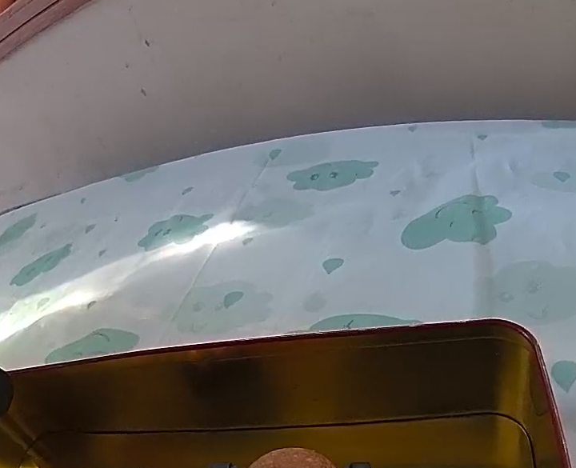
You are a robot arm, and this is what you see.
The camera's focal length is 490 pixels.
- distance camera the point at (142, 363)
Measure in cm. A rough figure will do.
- 17 centimeters
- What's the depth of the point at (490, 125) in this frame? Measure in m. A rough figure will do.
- 0.37 meters
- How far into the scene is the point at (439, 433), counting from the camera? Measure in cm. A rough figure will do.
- 16 centimeters
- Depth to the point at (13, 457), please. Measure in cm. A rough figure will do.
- 20 centimeters
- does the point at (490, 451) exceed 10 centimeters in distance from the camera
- Yes
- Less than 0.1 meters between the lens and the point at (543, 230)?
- No
